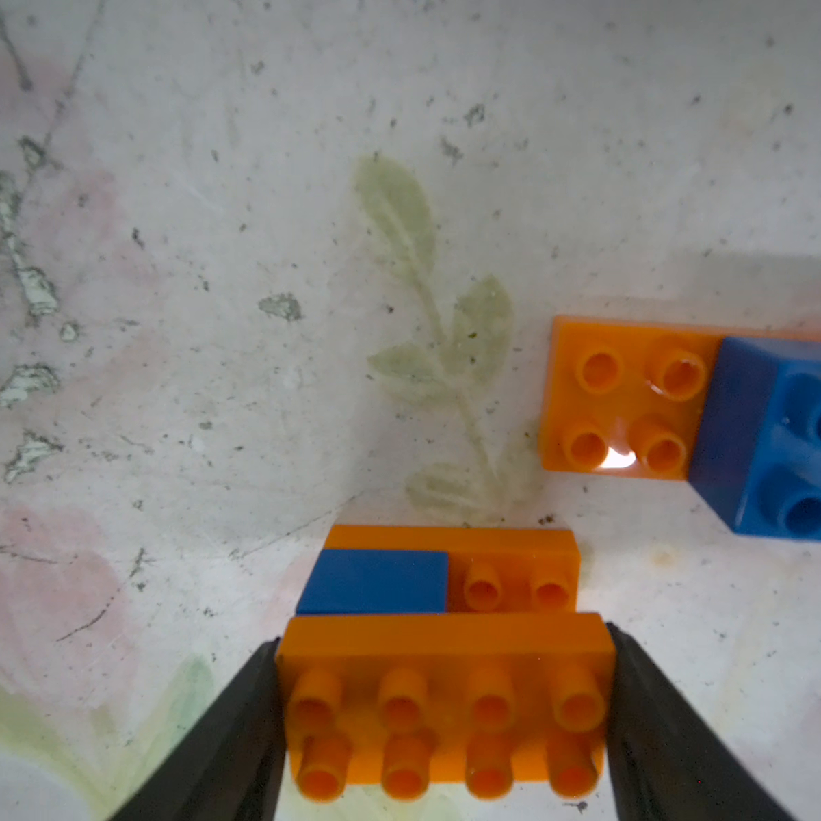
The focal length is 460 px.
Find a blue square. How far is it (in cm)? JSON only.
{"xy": [375, 583], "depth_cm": 10.3}
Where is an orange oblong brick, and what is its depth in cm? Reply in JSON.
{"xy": [446, 711], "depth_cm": 8.4}
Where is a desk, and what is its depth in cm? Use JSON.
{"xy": [144, 285], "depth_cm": 10.6}
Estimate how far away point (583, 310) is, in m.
0.103
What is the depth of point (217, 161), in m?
0.097
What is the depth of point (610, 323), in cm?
10.3
